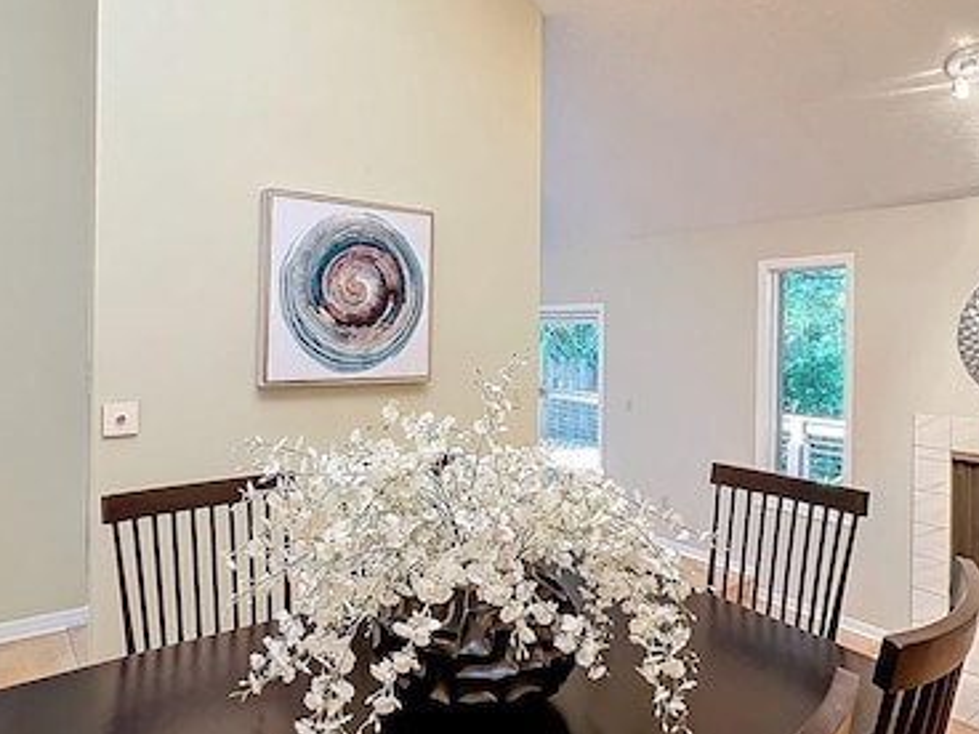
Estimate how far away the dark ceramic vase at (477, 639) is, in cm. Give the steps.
Endpoints: (419, 660), (574, 660)
Actual size ~ 25.1 cm
Size in pixels = 574 - 419 = 155 px
Focal length ~ 780 px
Distance = focal length * actual size / size in pixels = 780 * 25.1 / 155 = 126.3 cm
